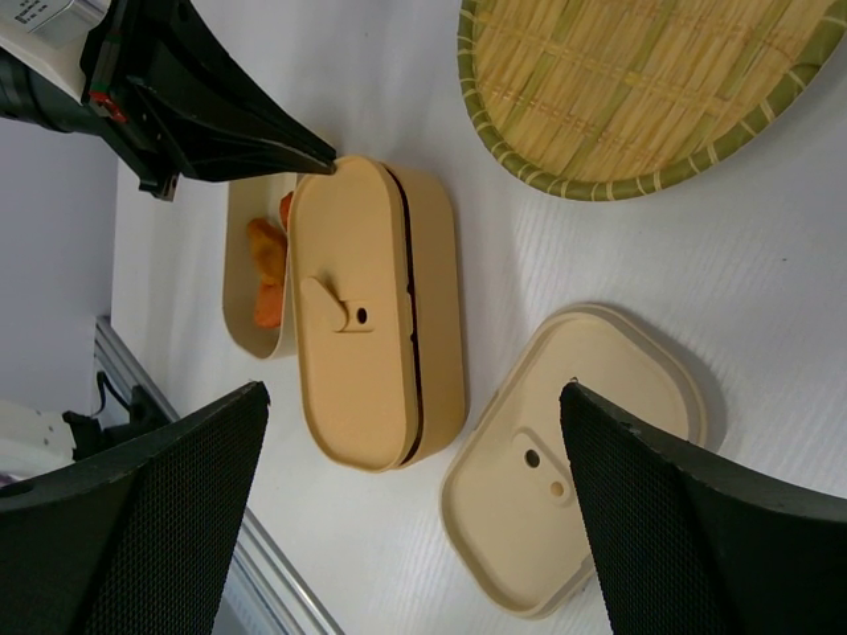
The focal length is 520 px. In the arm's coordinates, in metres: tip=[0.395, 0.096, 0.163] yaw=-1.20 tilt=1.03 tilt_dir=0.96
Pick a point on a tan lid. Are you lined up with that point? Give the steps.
Tan lid: pixel (354, 320)
Where the gripper would land if lowered straight down: (609, 348)
Offset right in the image ≈ -0.148 m
Offset up in the image ≈ 0.007 m
Image right, in the arm's axes = (cos(yaw), sin(yaw)) = (cos(-1.20), sin(-1.20)) = (0.362, -0.932)
Image up, in the arm's axes = (-sin(yaw), cos(yaw)) = (0.932, 0.362)
Move = offset right × image right + offset up × image up = -0.148 × (0.362, -0.932) + 0.007 × (0.932, 0.362) = (-0.047, 0.140) m
Target = tip + move = (0.395, 0.096) + (-0.047, 0.140) = (0.348, 0.236) m
Length of the move = √((-0.047)² + 0.140²) = 0.148 m
Lined up (within 0.02 m)? 0.148 ≥ 0.02, so no
